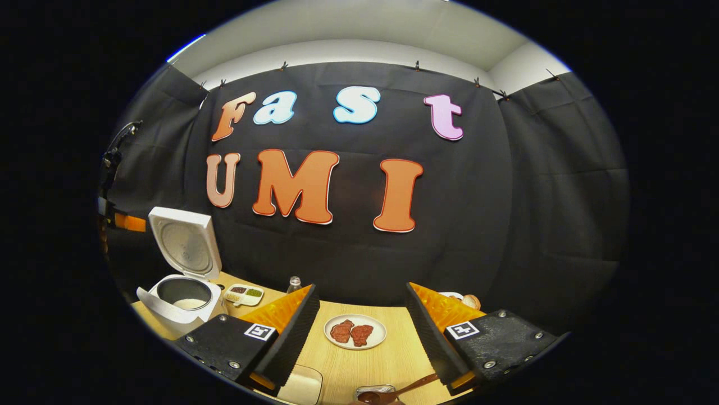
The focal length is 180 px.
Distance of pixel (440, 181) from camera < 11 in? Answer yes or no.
no

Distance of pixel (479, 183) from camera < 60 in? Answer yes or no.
yes

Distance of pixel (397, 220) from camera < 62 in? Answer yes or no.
yes

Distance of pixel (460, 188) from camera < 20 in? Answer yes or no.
no

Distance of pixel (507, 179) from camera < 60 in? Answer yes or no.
yes

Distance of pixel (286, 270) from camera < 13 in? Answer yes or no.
no

